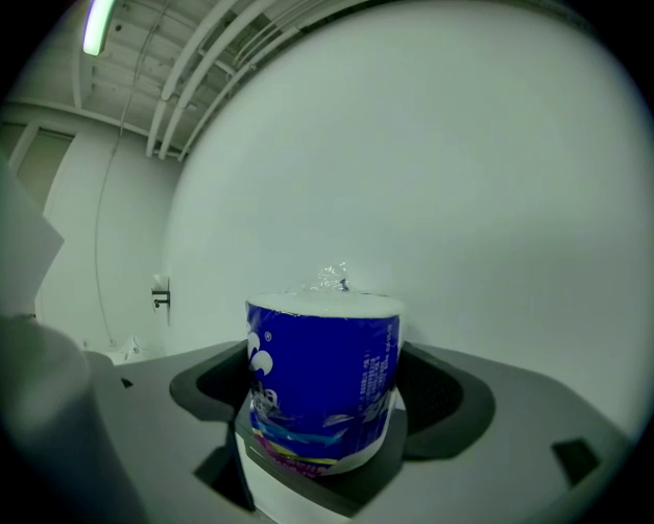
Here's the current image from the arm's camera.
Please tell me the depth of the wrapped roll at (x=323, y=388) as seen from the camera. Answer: about 52 millimeters
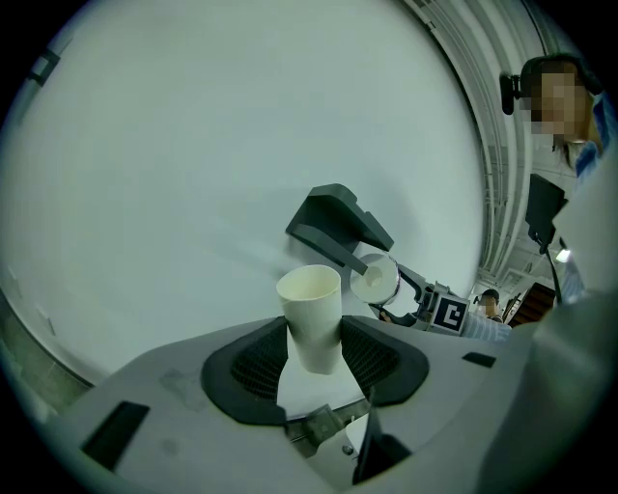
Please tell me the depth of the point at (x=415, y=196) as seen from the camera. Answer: about 396 millimeters
